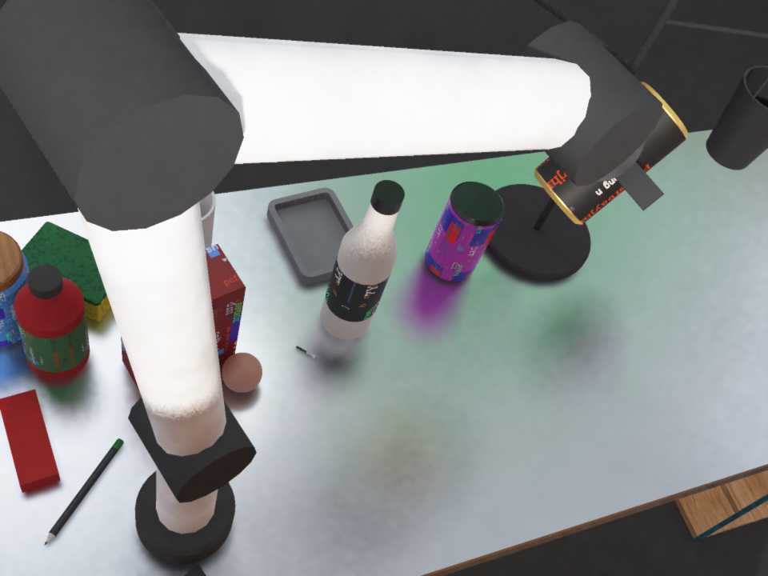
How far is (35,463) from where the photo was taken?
2.661ft

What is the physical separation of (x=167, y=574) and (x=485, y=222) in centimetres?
49.6

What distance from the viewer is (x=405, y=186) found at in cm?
113.6

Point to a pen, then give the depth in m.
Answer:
(84, 490), 0.818 m

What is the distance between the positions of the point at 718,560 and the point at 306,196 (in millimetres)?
1334

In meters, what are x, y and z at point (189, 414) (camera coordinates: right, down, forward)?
(-0.129, 0.084, 0.565)

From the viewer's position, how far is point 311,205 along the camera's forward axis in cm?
107.9

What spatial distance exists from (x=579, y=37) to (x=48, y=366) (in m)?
0.61

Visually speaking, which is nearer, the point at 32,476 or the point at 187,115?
the point at 187,115

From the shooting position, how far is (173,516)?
75.6cm

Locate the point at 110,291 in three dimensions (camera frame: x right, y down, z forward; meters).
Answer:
(-0.140, 0.002, 0.436)

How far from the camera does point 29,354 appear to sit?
2.800 feet

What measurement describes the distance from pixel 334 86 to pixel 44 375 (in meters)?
0.62

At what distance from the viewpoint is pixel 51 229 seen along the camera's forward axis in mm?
934

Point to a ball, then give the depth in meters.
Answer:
(242, 372), 0.888 meters

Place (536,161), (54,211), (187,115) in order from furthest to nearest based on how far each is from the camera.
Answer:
(54,211) → (536,161) → (187,115)

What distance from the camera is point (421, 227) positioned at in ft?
3.62

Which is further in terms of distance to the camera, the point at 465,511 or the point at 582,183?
the point at 465,511

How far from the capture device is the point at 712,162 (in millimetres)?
1302
